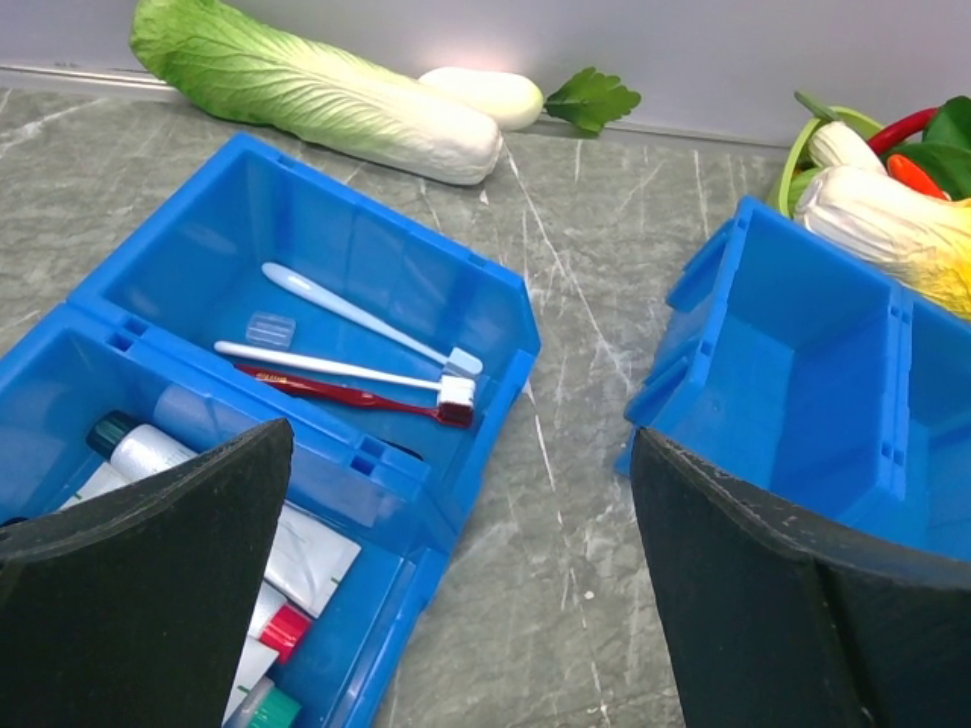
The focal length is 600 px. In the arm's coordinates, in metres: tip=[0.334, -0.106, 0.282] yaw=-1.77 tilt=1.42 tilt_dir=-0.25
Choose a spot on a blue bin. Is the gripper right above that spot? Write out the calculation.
Blue bin: pixel (380, 228)
Going straight down, the gripper lands at: (356, 603)
Gap right in the picture ≈ -0.020 m (as if seen from straight overhead; perspective puts the point's pixel right of the landing spot)
Gap up in the picture ≈ 0.211 m
Picture right, in the arm's axes = (cos(yaw), sin(yaw)) = (cos(-1.77), sin(-1.77)) = (-0.198, -0.980)
Picture up, in the arm's axes = (-sin(yaw), cos(yaw)) = (0.980, -0.198)
Move = gap right · picture right + gap up · picture up = -0.020 · (-0.198, -0.980) + 0.211 · (0.980, -0.198) = (0.211, -0.022) m
Goal = tip + move = (0.334, -0.106) + (0.211, -0.022) = (0.545, -0.128) m
Distance to move = √(0.211² + (-0.022)²) = 0.212 m
Lined up (within 0.02 m)? 0.212 ≥ 0.02, so no
